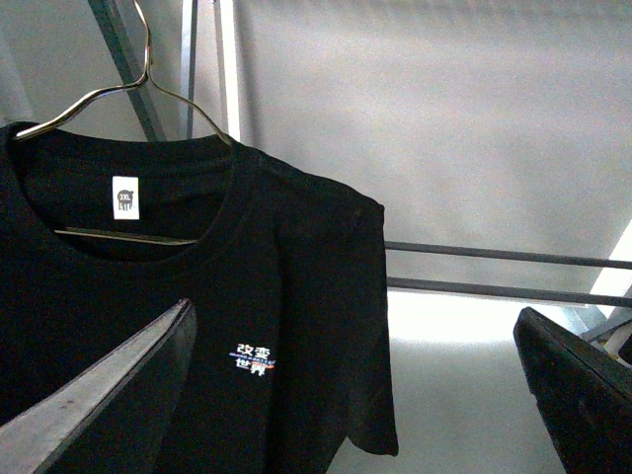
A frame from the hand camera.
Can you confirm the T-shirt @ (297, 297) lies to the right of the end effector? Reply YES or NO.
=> NO
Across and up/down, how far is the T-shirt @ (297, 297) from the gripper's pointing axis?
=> left by 25 mm, down by 142 mm
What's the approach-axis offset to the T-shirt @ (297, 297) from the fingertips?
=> 190 mm
